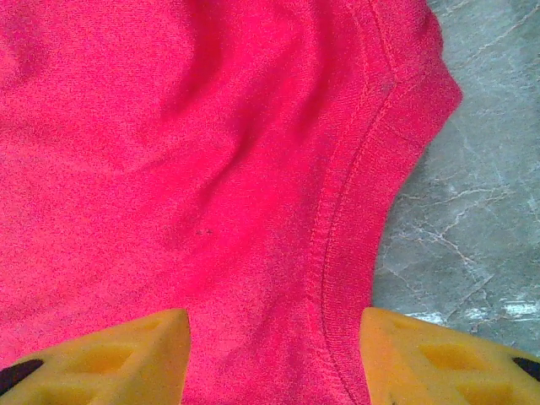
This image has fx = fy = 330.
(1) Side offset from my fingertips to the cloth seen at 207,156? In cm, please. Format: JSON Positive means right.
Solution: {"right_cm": -2.9}
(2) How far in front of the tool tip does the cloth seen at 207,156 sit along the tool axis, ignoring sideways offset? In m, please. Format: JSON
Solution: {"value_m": 0.068}
